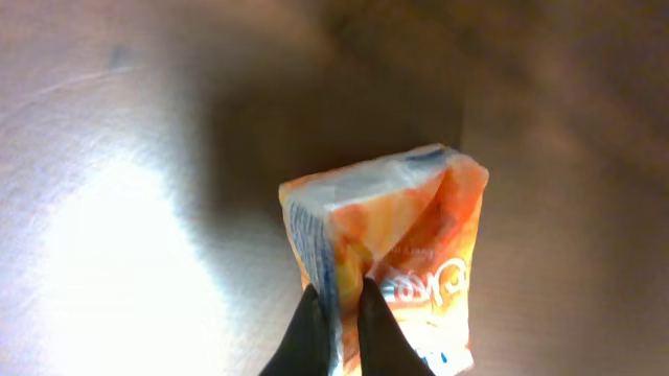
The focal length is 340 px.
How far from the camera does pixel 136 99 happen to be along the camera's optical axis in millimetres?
84

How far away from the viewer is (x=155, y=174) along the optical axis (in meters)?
0.091

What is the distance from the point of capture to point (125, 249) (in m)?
0.096

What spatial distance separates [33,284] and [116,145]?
0.154 feet

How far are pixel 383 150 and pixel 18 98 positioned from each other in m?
0.093

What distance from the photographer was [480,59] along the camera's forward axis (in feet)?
0.337

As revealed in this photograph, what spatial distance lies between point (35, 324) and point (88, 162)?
0.052 metres

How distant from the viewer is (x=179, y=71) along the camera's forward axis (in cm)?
8.5

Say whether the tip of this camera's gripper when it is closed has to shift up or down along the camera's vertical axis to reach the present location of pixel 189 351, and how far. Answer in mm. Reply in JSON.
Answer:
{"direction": "down", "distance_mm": 20}

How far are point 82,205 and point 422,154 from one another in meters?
0.095

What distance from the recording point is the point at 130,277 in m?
0.099

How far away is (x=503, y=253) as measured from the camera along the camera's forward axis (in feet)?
0.430

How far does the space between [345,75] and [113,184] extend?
6.9cm

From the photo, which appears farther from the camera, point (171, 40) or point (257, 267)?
point (257, 267)

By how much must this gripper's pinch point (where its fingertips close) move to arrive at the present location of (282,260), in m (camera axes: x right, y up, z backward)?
(-0.015, 0.011, -0.014)

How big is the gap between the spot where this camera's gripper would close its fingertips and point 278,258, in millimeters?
25

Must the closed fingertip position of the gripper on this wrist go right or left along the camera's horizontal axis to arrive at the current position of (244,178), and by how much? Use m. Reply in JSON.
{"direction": "left", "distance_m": 0.025}

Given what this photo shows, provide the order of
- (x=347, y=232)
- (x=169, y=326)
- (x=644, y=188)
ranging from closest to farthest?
(x=347, y=232) → (x=169, y=326) → (x=644, y=188)

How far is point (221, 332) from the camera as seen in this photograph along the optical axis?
0.112 metres

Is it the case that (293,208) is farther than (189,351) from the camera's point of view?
No

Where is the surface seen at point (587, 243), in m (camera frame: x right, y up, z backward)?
(0.108, -0.024, -0.141)

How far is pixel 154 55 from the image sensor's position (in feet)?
0.270

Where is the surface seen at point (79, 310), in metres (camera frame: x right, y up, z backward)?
(-0.074, -0.036, -0.098)

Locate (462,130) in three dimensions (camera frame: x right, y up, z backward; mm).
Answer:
(42, 18, -109)

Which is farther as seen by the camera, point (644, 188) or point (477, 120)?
point (644, 188)

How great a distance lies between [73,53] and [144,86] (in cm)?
1.6

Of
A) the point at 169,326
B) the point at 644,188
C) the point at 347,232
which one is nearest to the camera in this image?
the point at 347,232
